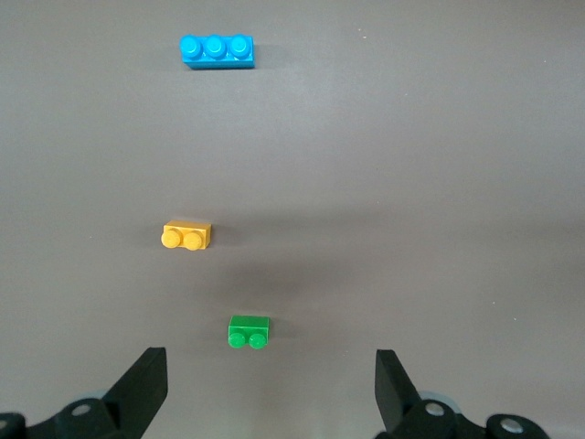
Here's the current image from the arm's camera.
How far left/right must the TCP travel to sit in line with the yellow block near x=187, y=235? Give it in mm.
Left 147mm

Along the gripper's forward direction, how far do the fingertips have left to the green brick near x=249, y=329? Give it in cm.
38.6cm

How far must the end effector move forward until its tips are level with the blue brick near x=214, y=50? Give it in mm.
318mm

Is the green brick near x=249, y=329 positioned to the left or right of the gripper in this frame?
Left

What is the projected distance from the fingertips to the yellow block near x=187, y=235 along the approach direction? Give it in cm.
35.5cm

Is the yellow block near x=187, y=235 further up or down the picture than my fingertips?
Up

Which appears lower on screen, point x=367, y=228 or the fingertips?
The fingertips

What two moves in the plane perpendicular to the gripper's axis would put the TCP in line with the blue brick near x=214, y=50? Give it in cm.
Left 9.6cm and up 26.0cm

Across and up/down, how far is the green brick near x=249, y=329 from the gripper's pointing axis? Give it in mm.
Left 64mm and down 140mm

